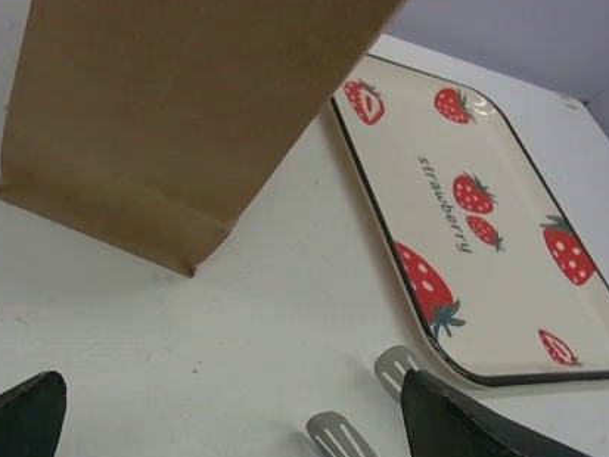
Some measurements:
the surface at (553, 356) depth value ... 0.462 meters
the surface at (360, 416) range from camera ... 0.330 meters
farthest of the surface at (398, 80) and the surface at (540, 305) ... the surface at (398, 80)
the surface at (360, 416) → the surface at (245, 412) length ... 0.075 meters
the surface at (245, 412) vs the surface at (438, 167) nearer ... the surface at (245, 412)
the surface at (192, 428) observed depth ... 0.273 meters
